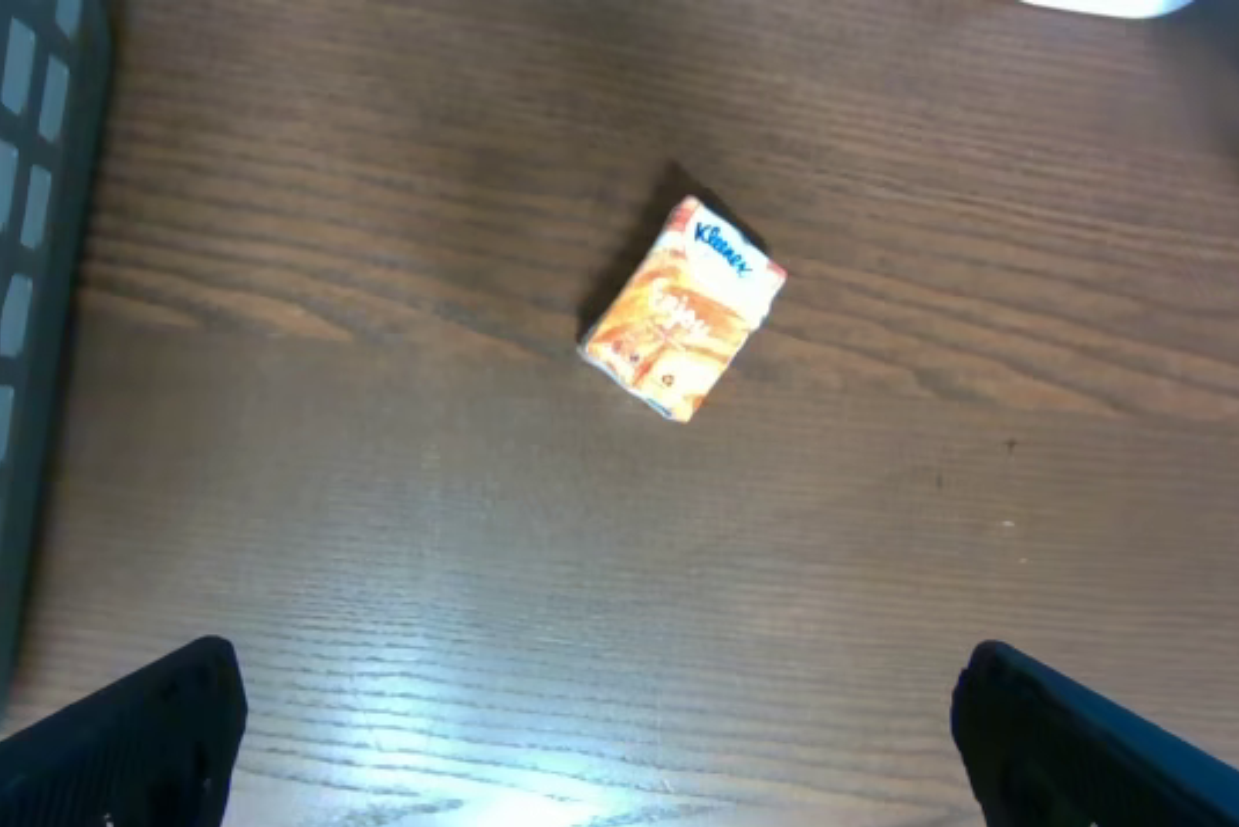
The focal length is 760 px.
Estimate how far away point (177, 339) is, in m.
0.295
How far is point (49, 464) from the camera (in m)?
0.288
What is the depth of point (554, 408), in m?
0.314
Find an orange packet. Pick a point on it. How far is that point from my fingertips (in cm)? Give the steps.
Where the fingertips would meet: pixel (588, 684), depth ≈ 9.5 cm
Orange packet: pixel (684, 316), depth ≈ 28.9 cm
Ahead = object depth − fingertip depth = 28.9 − 9.5 = 19.4 cm
Right of the fingertips ≈ 3.5 cm
Down from the fingertips ≈ -7.3 cm
Total distance = √(ahead² + right² + down²) = √(19.4² + 3.5² + (-7.3)²) = 21.0 cm
